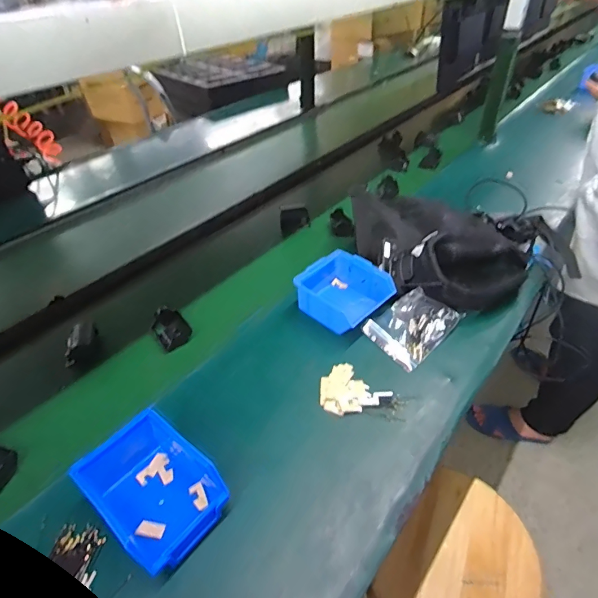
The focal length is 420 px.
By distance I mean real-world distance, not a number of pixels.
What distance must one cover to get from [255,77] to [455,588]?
2019 mm

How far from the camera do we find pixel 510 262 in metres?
0.808

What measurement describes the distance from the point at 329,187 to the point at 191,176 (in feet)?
1.389

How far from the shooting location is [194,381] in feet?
2.013

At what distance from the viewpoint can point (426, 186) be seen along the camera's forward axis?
1.101 metres

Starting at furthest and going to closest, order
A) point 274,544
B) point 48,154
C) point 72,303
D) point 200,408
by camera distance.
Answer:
point 48,154 > point 72,303 > point 200,408 > point 274,544

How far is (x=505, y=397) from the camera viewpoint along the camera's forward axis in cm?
142.7

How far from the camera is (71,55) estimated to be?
350 mm

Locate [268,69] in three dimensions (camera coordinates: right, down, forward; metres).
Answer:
(-0.142, -1.058, 1.921)

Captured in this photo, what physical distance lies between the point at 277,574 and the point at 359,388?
25.9 cm

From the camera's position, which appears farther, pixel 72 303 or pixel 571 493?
pixel 571 493

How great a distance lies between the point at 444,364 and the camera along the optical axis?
0.643m

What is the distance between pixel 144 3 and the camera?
373 mm

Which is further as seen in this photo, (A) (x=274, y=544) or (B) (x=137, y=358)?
(B) (x=137, y=358)

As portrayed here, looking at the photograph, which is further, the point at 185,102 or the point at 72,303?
the point at 185,102

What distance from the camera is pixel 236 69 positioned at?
195.1 centimetres

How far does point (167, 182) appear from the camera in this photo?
122.4 cm

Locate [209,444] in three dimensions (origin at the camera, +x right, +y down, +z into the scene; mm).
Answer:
(-116, 188, 539)

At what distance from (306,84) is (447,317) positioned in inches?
51.52

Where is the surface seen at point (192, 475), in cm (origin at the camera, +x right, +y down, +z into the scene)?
(-12.8, 21.2, 50.0)

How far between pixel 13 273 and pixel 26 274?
21mm

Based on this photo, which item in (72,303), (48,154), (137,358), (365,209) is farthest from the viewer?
(48,154)

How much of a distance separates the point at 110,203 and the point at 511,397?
4.553 ft
